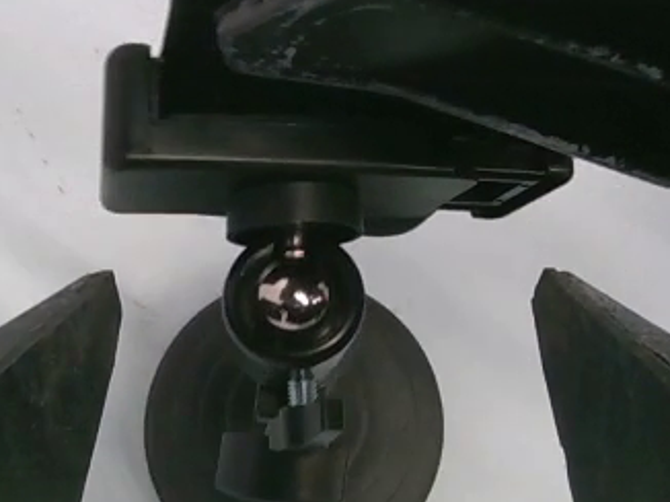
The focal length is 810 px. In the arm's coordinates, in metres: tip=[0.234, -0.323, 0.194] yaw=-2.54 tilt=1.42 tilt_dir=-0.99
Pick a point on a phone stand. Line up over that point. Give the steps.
Phone stand: at (288, 457)
Spot straight below the gripper: (319, 287)
Error right in the image ≈ -0.002 m
Error up in the image ≈ -0.025 m
Image right, in the arm's axes = (cos(yaw), sin(yaw)) = (cos(-2.54), sin(-2.54)) = (-0.824, -0.566)
Image up, in the arm's axes = (-sin(yaw), cos(yaw)) = (0.566, -0.824)
Move = error right · image right + error up · image up = -0.002 · (-0.824, -0.566) + (-0.025) · (0.566, -0.824) = (-0.013, 0.022) m
Target = tip + move = (0.234, -0.323) + (-0.013, 0.022) = (0.221, -0.301) m
Length of the move = √((-0.013)² + 0.022²) = 0.026 m
Lined up to begin with (within 0.02 m)? 0.026 ≥ 0.02, so no
